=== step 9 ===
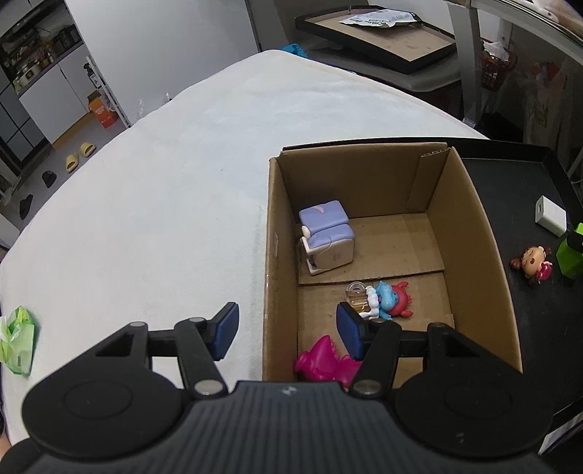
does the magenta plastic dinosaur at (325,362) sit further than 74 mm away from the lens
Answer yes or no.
Yes.

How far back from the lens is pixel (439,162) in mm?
Approximately 195 mm.

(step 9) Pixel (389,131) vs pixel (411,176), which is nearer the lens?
Pixel (411,176).

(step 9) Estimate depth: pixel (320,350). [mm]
Approximately 183 mm.

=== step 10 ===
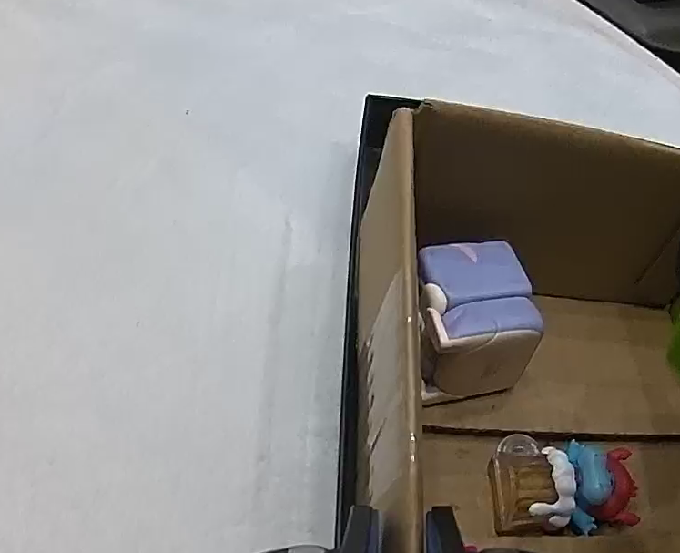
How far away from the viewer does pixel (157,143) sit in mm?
Approximately 336 mm.

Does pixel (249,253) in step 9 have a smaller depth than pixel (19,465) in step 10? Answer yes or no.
No.

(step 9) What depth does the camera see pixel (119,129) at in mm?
Approximately 1474 mm.

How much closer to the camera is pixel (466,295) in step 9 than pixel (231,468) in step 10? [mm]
59 mm.

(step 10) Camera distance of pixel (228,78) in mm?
Approximately 374 mm.

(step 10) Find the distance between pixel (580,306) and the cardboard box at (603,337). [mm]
Approximately 18 mm.

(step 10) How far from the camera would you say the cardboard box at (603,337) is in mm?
Approximately 277 mm.

